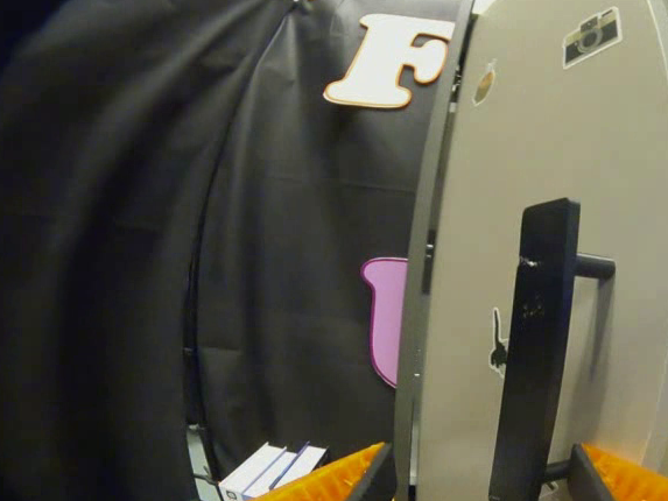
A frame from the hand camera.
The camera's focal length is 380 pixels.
<question>More than 21 cm between the camera and pixel column 571, row 477? Return a boolean.</question>
<answer>false</answer>
<question>Point to the black vertical bar handle, then give the depth in centimeters.</question>
<answer>column 535, row 362, 11.5 cm</answer>
